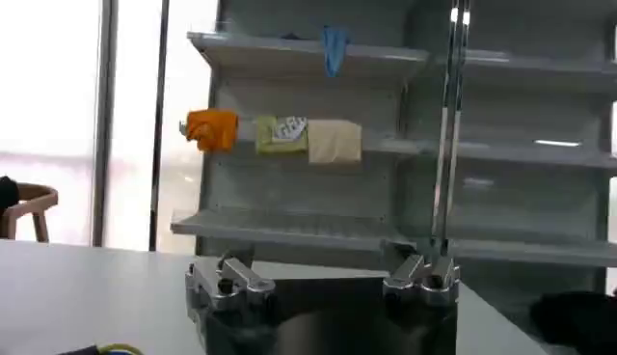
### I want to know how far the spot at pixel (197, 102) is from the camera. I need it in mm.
1584 millimetres

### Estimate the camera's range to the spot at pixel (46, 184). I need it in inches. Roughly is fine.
73 inches

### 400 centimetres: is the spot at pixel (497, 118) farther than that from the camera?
No

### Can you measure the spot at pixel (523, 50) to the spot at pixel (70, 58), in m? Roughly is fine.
2.35 metres

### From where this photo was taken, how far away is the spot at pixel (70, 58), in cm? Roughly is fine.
179 centimetres

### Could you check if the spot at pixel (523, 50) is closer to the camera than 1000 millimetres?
No

